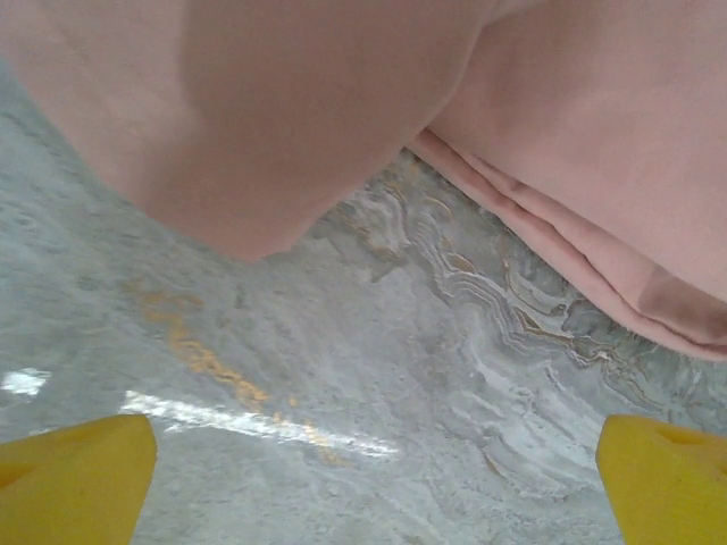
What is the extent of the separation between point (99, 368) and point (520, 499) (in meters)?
0.224

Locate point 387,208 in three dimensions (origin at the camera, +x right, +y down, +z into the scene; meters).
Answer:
(0.008, -0.027, 0.186)

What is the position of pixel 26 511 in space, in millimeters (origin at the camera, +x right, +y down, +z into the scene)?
(-48, 33, 62)

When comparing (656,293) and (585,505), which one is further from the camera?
(585,505)

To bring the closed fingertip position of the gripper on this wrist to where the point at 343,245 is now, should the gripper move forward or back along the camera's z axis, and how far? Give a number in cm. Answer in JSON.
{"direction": "forward", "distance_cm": 9.0}

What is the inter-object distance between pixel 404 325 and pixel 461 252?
4.2cm

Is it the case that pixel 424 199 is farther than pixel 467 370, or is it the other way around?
pixel 467 370

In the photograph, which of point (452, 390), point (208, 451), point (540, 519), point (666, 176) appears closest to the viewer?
point (666, 176)

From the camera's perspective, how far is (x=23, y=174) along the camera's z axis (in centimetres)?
14.2

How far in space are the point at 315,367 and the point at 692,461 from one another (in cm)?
14.3

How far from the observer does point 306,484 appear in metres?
0.202

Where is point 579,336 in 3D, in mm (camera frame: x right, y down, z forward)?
(113, 34, 237)

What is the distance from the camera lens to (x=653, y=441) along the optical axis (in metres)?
0.076

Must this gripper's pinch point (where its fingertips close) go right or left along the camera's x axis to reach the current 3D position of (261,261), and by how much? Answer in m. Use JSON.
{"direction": "left", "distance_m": 0.043}

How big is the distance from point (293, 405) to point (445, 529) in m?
0.117

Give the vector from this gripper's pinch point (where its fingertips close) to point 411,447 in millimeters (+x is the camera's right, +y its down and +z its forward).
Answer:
(20, 50, 124)

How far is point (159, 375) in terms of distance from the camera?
0.170 meters

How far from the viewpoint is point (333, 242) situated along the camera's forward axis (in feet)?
0.595

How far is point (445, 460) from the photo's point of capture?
0.225 m

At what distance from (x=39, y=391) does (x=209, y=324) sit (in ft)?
0.204

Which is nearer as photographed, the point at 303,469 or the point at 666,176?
the point at 666,176

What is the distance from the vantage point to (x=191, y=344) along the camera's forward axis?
0.172 m

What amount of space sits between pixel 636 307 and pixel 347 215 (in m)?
0.150

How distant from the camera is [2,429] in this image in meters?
0.156

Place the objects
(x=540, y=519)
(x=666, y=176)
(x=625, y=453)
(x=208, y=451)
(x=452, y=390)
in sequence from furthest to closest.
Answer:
1. (x=540, y=519)
2. (x=452, y=390)
3. (x=208, y=451)
4. (x=666, y=176)
5. (x=625, y=453)

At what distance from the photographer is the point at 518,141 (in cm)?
16.1

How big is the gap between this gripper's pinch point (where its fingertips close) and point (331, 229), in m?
0.103
